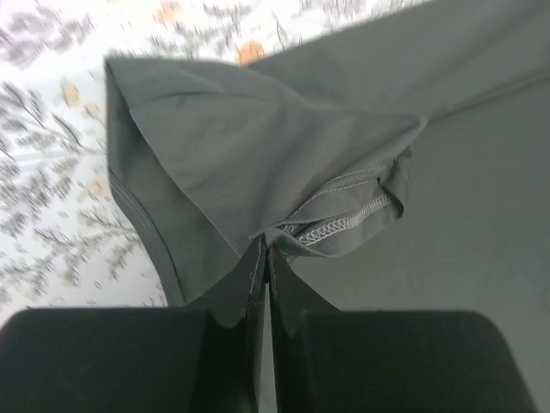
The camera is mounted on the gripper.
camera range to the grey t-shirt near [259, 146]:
20 centimetres
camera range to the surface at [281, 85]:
21 centimetres
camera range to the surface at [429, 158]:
24 centimetres
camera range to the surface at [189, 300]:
23 centimetres
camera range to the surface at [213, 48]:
24 centimetres
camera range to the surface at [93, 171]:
23 centimetres
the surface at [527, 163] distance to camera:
24 centimetres
